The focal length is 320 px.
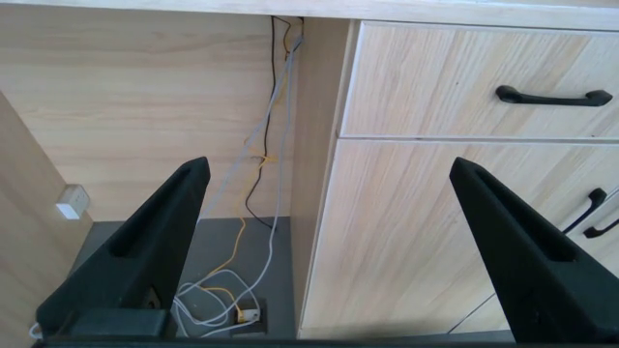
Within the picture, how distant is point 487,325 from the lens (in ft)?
2.856

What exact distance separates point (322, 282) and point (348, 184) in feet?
0.916

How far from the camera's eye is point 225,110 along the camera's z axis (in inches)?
33.17

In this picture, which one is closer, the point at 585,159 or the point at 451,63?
the point at 451,63

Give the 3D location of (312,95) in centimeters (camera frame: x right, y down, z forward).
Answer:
(0.8, -14.4, 49.9)

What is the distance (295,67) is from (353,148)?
424 millimetres

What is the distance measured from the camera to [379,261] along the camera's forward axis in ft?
1.975

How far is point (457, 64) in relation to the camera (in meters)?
0.301

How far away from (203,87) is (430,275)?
68.6cm

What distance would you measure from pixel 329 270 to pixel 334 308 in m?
0.176

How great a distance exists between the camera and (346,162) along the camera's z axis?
1.313 ft

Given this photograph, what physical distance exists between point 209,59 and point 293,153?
33.3 centimetres

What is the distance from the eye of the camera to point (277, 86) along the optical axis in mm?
782

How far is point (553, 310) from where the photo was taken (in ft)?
0.246

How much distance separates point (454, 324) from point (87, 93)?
3.753 ft

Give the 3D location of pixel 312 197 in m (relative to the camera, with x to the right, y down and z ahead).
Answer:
(0.008, 0.019, 0.537)

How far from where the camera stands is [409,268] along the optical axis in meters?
0.630

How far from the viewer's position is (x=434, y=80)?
31.3 cm

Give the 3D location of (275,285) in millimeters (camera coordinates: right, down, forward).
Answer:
(-107, 325, 1044)

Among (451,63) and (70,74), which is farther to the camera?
(70,74)

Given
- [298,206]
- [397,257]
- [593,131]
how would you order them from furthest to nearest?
1. [298,206]
2. [397,257]
3. [593,131]

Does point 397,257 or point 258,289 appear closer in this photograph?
point 397,257

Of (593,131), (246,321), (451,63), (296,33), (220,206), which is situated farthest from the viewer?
(220,206)
